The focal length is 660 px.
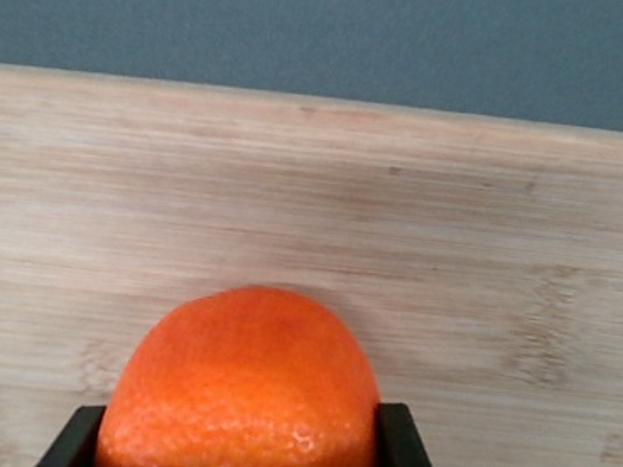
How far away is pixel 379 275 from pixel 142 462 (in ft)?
0.260

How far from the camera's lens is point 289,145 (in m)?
0.168

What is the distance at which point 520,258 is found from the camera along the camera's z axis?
0.177 m

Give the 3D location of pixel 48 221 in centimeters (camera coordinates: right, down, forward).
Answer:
(-7.1, -0.3, 17.4)

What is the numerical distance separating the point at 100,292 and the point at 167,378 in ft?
0.182

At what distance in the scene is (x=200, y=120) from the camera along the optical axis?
166 millimetres

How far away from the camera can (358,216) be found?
174mm

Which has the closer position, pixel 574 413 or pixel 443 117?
pixel 443 117

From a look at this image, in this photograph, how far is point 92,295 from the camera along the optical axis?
0.594 ft

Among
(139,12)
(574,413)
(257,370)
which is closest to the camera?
(257,370)

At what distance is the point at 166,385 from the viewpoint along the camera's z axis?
13.4cm

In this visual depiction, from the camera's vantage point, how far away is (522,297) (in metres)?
0.181

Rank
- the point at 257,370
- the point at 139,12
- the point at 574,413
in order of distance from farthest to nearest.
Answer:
1. the point at 574,413
2. the point at 139,12
3. the point at 257,370

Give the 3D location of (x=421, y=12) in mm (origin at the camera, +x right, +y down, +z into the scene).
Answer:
(28, -58, 170)

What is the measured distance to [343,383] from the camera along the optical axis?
0.473ft

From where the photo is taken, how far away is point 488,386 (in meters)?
0.189

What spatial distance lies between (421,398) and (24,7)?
154mm

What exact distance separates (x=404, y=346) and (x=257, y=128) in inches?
2.87

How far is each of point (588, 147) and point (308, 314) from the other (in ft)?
0.275

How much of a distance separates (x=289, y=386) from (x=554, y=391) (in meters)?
0.093

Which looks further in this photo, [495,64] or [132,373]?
[495,64]

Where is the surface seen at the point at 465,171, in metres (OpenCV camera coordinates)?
(0.040, -0.016, 0.170)

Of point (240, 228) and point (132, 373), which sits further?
point (240, 228)
